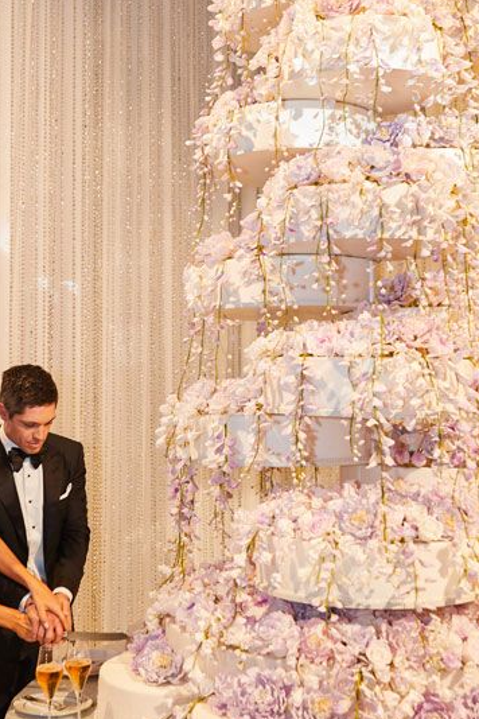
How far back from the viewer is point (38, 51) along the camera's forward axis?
468 cm

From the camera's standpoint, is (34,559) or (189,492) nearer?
(189,492)

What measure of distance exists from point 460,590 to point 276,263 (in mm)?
927

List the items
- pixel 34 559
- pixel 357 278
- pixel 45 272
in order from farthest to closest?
1. pixel 45 272
2. pixel 34 559
3. pixel 357 278

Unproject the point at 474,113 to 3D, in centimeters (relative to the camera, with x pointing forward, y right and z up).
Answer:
(264, 63, 66)

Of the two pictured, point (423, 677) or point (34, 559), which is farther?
point (34, 559)

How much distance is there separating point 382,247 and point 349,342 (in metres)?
0.26

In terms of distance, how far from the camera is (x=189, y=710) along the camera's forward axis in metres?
2.32

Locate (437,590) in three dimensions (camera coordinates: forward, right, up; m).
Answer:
(2.26, 0.45, -0.53)

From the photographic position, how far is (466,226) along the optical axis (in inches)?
95.5

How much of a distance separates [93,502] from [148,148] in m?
1.92

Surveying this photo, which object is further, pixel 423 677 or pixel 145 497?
pixel 145 497

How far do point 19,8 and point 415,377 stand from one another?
3.26 metres

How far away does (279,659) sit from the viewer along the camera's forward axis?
2.29 metres

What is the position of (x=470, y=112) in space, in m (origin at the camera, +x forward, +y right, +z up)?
(2.62, 0.62, 0.66)

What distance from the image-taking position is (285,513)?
2370mm

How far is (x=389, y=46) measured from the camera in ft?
8.11

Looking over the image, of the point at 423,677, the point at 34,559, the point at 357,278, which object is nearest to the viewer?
the point at 423,677

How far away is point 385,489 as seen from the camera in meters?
2.39

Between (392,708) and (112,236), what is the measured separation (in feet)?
11.0

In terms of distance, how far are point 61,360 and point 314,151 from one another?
2.51 m

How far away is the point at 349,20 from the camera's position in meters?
2.50

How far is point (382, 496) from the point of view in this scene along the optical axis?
2329mm
